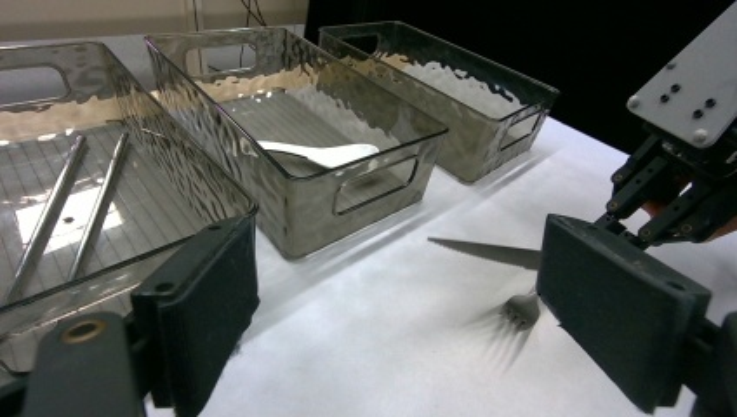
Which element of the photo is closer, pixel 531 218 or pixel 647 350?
pixel 647 350

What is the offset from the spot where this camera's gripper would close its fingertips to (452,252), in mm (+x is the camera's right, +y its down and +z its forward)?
(60, 29, 198)

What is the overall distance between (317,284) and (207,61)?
29.0cm

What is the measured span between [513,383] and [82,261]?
28.5 centimetres

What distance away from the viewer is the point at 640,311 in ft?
0.215

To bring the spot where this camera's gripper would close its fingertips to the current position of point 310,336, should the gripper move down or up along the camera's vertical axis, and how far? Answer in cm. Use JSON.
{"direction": "down", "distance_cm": 7.2}

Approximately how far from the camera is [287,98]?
0.469m

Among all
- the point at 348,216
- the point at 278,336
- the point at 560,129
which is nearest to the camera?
the point at 278,336

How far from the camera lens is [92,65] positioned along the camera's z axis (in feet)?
1.073

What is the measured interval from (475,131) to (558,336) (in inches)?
7.57

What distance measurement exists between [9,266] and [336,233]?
0.206 meters

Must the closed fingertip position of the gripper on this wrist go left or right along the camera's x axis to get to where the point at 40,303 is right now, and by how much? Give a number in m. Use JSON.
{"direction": "left", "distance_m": 0.137}

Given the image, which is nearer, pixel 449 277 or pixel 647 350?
pixel 647 350

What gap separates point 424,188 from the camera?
347 millimetres

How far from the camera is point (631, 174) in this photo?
0.277 metres

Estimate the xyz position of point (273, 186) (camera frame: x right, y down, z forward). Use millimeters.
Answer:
(-62, -15, 248)

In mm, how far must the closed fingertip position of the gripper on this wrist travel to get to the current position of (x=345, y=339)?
145

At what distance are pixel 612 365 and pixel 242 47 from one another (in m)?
0.450

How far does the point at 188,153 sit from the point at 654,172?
32.4 cm

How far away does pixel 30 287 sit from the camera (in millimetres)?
223

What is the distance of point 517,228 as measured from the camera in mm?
352

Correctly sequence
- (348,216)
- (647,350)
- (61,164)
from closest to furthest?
(647,350)
(348,216)
(61,164)

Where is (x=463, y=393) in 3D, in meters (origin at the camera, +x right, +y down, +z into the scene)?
(0.056, 0.109, 0.223)

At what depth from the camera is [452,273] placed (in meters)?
0.295

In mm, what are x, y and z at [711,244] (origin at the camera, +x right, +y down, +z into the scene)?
(354, 36, 386)

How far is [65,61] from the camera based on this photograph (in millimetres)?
313

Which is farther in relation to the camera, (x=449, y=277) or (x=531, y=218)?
(x=531, y=218)
